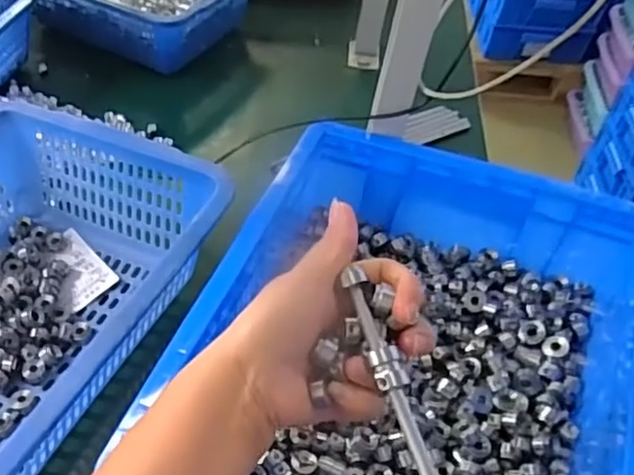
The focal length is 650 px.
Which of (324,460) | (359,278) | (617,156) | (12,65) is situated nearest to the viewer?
(359,278)

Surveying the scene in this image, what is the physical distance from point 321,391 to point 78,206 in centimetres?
38.0

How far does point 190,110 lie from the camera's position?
85.3 cm

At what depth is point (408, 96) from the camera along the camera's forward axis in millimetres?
616

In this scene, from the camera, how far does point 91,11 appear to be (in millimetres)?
839

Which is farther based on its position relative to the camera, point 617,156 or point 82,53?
point 617,156

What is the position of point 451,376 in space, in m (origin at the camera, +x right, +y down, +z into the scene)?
(0.105, 0.115, 0.545)

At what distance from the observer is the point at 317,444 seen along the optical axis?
0.49m

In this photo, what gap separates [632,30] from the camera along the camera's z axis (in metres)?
2.05

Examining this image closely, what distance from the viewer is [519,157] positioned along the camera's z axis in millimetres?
2654

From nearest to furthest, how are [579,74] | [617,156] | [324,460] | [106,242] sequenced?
[324,460]
[106,242]
[617,156]
[579,74]

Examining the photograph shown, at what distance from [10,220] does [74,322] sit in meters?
0.15

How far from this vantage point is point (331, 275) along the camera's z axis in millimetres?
370

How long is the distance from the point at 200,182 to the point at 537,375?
0.31 metres

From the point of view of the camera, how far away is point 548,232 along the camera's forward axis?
631mm

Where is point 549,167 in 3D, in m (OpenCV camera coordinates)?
(0.808, -0.234, 2.589)

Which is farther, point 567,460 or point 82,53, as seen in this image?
point 82,53

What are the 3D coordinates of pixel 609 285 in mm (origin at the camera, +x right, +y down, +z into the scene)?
(253, 47, 636)

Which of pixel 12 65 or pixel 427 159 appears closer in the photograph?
pixel 427 159

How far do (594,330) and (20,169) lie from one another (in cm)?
55.0

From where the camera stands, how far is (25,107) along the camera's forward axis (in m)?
0.59

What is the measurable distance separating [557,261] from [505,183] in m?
0.10

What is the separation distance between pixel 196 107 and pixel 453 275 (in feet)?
1.38
